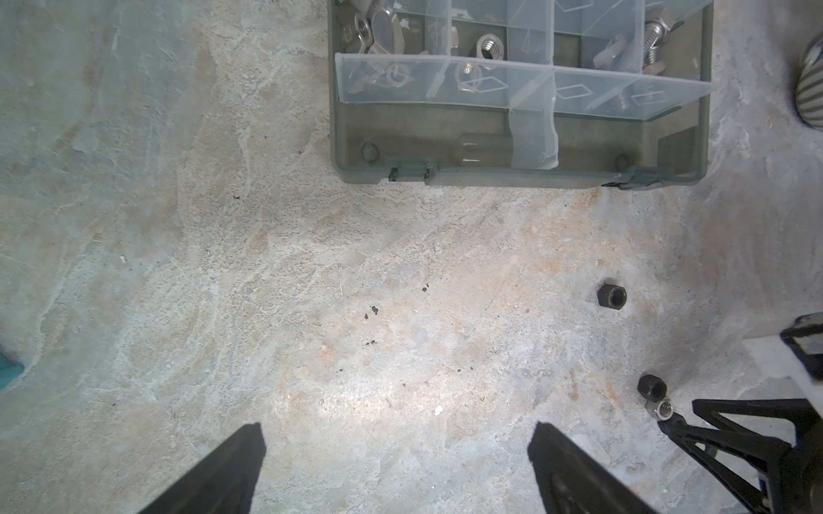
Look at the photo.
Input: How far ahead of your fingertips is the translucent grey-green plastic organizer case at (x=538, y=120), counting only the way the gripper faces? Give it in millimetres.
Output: 172
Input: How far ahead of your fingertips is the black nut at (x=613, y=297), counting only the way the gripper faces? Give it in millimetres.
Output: 172
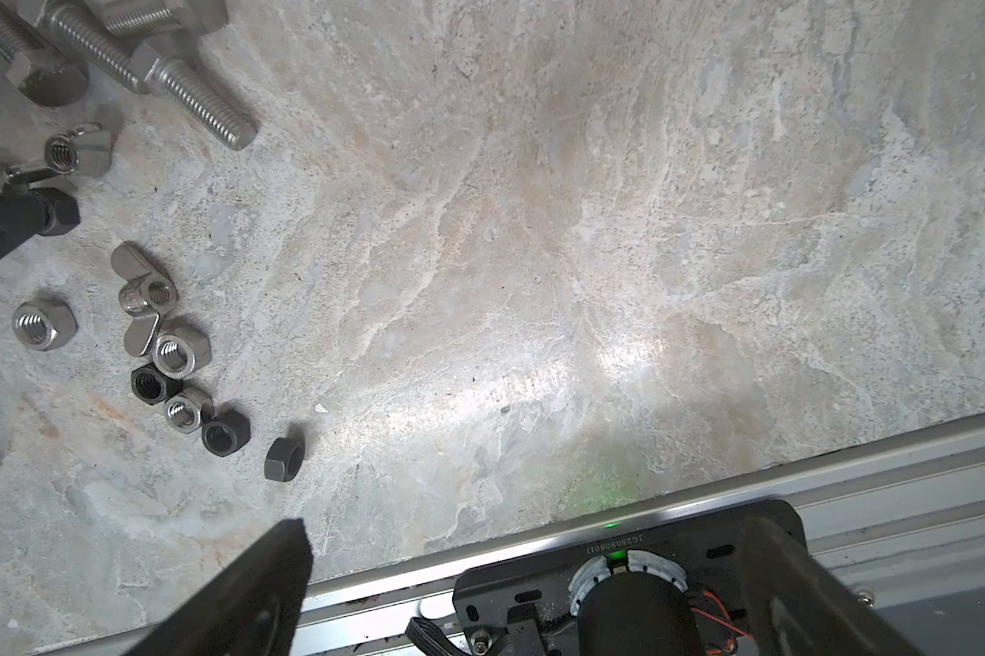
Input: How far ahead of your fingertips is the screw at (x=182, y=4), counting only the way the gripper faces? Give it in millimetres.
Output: 161
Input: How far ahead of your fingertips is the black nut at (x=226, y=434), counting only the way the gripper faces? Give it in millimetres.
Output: 131
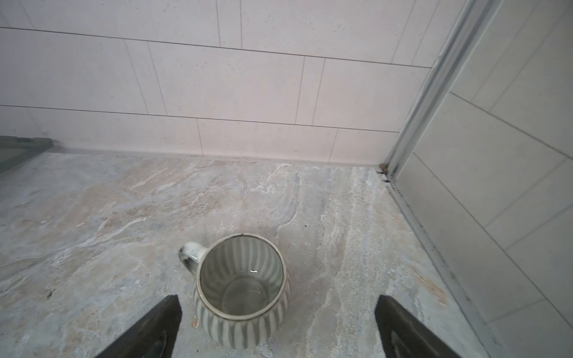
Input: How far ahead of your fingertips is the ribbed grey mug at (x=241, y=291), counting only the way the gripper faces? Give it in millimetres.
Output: 112
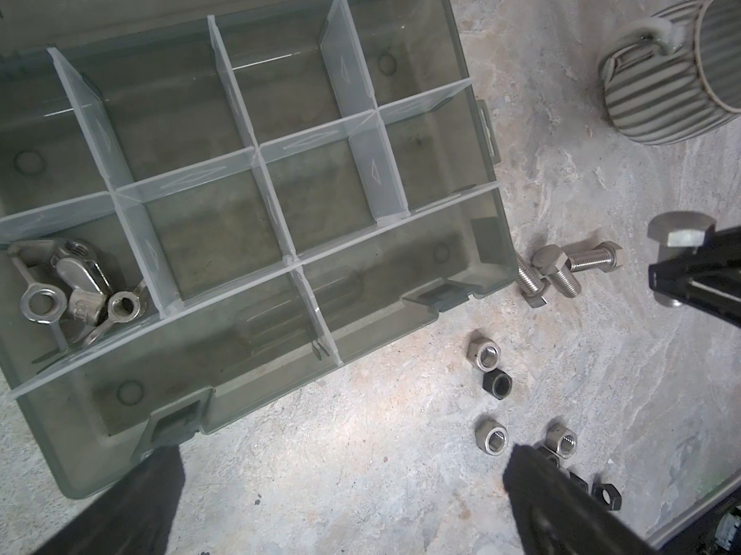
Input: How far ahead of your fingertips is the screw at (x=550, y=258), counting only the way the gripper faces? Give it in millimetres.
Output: 209
